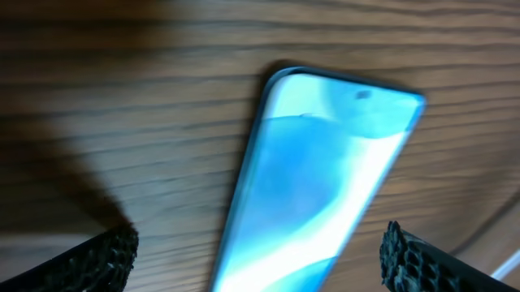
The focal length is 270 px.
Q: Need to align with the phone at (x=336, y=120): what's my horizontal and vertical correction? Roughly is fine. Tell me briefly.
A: Shift it 3 centimetres to the right and 4 centimetres up.
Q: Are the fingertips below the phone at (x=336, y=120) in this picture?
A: Yes.
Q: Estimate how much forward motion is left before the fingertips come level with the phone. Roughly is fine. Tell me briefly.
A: Approx. 2 centimetres.
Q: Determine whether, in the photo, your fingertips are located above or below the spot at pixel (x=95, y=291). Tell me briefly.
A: The fingertips appear above the spot at pixel (x=95, y=291) in the photo.
